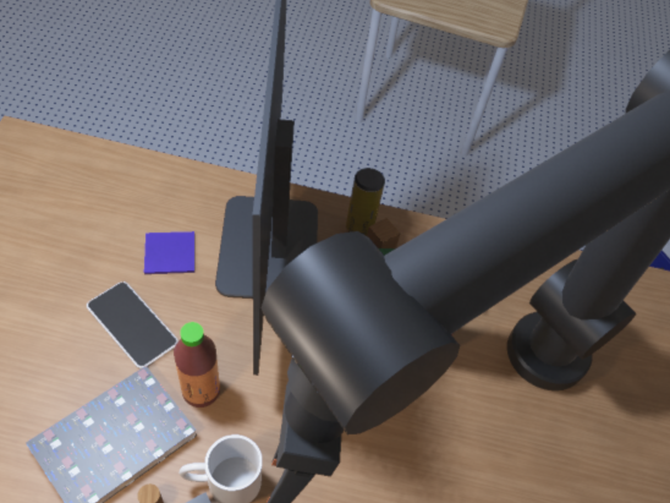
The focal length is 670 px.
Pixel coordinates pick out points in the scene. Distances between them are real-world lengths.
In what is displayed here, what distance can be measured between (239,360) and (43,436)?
0.300 m

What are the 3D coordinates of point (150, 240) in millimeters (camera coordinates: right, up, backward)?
(-321, 19, -1169)

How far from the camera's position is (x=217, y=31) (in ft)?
8.314

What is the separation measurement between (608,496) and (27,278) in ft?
3.224

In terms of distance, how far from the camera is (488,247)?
1.645 feet

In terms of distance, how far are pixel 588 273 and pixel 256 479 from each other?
0.514 m

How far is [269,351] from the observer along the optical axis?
42.17 inches

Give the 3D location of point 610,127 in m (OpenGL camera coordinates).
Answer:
(0.238, 0.106, -0.582)

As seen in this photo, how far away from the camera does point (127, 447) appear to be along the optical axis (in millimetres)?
934

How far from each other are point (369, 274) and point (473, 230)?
3.70 inches

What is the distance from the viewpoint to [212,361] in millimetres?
912

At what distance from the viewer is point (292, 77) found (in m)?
2.424

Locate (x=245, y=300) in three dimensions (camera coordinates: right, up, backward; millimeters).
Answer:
(-152, -83, -1124)

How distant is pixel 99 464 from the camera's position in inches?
36.07

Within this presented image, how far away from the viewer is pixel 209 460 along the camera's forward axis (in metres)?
0.893

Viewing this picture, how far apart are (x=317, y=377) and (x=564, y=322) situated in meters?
0.609

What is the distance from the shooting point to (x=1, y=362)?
1015 mm
